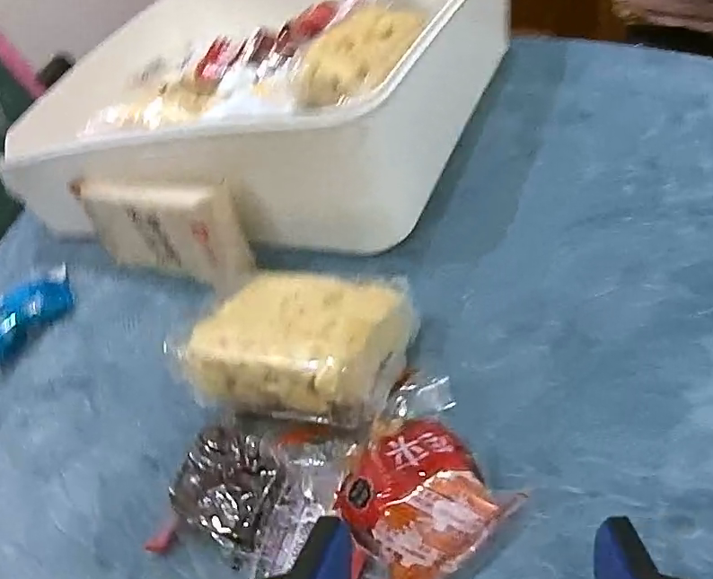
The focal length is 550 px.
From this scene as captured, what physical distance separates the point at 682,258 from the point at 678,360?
0.184 ft

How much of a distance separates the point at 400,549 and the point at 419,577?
0.037ft

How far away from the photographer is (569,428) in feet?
0.59

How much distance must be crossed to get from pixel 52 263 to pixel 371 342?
292 millimetres

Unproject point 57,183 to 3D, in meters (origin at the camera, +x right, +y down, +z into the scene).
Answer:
(-0.192, -0.073, 0.308)

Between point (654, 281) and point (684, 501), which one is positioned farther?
point (654, 281)

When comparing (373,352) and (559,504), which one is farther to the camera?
(373,352)

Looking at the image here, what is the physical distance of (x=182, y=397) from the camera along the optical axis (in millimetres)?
243

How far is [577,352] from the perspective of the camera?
19.8cm

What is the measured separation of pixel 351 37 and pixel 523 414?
19.6 centimetres

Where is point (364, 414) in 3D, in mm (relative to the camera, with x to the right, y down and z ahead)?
(2, 41, 179)

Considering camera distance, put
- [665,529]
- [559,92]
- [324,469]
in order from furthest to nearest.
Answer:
[559,92]
[324,469]
[665,529]

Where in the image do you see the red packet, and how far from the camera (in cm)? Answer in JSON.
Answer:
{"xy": [421, 502], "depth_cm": 15.0}

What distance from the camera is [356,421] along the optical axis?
178 millimetres

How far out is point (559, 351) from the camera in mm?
201

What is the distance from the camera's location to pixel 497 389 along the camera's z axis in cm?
19.8

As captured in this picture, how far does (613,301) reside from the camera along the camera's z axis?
20.8 cm

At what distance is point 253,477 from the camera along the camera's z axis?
188mm
